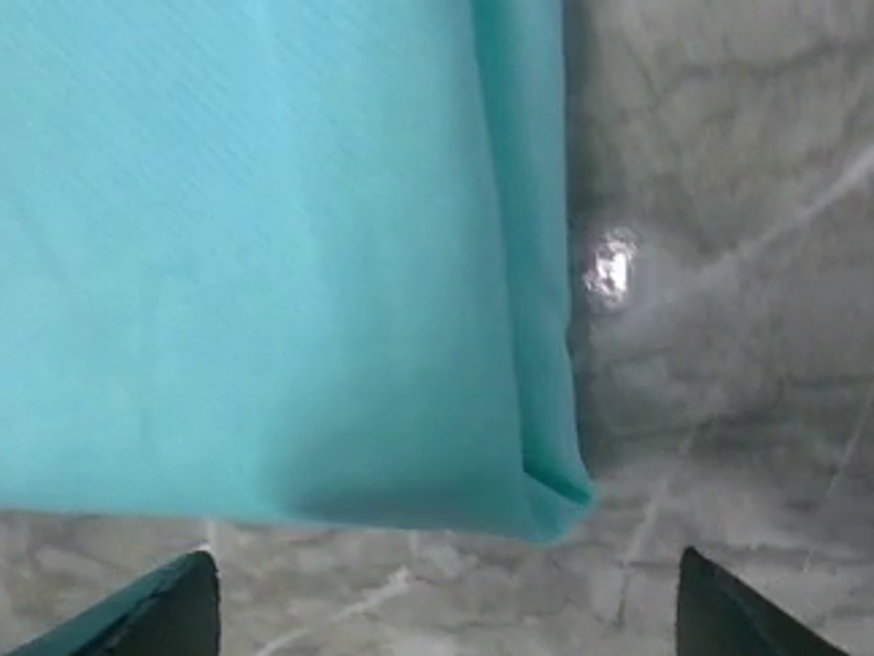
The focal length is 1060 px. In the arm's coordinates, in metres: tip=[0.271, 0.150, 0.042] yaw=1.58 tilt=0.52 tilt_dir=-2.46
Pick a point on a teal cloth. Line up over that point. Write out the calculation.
Teal cloth: pixel (66, 157)
Where the gripper would land: (464, 548)
Offset right in the picture ≈ -0.058 m
Offset up in the picture ≈ 0.054 m
Picture right, in the arm's axes = (cos(yaw), sin(yaw)) = (cos(1.58), sin(1.58)) = (-0.009, 1.000)
Picture up, in the arm's axes = (-sin(yaw), cos(yaw)) = (-1.000, -0.009)
Move = offset right × picture right + offset up × picture up = -0.058 × (-0.009, 1.000) + 0.054 × (-1.000, -0.009) = (-0.053, -0.058) m
Target = tip + move = (0.271, 0.150) + (-0.053, -0.058) = (0.218, 0.092) m
Distance to move = √((-0.053)² + (-0.058)²) = 0.079 m
Already lined up (within 0.02 m)? 0.079 ≥ 0.02, so no
